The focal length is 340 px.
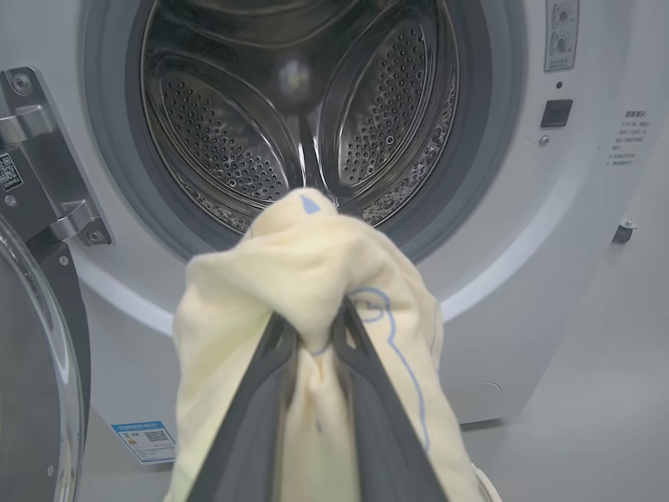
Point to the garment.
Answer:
[309, 279]

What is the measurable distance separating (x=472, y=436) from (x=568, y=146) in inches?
17.73

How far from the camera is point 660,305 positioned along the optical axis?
796 millimetres

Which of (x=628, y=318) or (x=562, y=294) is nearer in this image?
(x=562, y=294)

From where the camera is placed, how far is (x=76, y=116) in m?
0.242

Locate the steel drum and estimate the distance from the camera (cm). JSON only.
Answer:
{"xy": [295, 118], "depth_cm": 61.5}

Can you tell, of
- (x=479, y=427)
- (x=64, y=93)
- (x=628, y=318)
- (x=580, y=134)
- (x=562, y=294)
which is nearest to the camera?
(x=64, y=93)

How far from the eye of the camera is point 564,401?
592 millimetres

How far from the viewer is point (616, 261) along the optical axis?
940mm

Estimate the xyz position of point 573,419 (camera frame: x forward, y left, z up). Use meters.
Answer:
(0.563, -0.396, -0.279)

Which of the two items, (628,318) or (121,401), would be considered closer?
(121,401)

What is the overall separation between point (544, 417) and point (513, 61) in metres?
0.557

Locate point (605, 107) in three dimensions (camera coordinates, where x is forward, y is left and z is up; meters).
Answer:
(0.288, -0.219, 0.116)

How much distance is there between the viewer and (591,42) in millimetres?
270

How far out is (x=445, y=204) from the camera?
33.0 cm

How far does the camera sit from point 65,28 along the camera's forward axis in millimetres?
214

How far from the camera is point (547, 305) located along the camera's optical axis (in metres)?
0.398

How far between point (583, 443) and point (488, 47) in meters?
0.592

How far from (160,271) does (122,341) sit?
3.57 inches
